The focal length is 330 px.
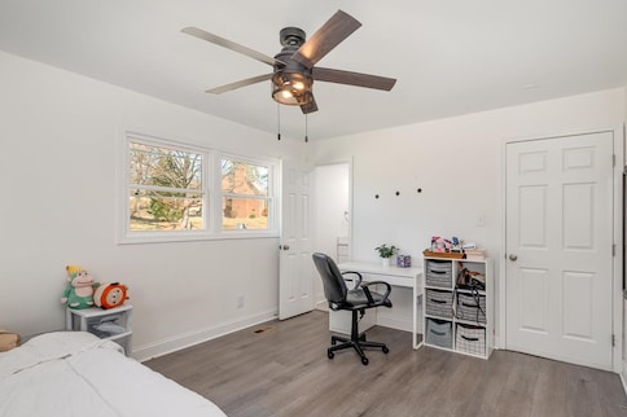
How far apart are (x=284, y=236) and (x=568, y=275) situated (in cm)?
309

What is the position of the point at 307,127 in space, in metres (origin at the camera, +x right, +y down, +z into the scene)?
(-0.06, -1.00, 4.22)

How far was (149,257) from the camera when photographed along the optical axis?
3.25m

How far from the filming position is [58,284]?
2.70 metres

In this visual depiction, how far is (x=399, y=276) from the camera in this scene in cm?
338

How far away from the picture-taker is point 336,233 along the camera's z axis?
557 centimetres

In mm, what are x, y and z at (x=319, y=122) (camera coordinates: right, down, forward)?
(85, -1004, 3997)

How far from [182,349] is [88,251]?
1.30 metres

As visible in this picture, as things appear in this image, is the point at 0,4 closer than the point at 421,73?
Yes

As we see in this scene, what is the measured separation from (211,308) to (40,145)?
6.93ft

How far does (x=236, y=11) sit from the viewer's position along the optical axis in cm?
194

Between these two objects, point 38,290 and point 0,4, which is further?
point 38,290

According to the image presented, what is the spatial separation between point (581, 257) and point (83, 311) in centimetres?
418

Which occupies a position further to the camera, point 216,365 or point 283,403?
point 216,365

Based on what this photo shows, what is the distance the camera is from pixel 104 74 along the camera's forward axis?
2846mm

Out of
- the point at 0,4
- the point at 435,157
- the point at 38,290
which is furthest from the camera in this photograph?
the point at 435,157

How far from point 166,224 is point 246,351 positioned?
1515mm

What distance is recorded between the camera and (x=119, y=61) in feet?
8.56

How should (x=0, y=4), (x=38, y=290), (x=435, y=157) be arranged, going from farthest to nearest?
(x=435, y=157), (x=38, y=290), (x=0, y=4)

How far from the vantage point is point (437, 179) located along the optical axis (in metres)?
3.74

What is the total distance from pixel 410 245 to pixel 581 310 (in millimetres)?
1718

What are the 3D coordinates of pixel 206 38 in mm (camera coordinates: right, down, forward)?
(-482, -775, 1599)

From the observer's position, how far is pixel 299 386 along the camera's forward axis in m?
2.57
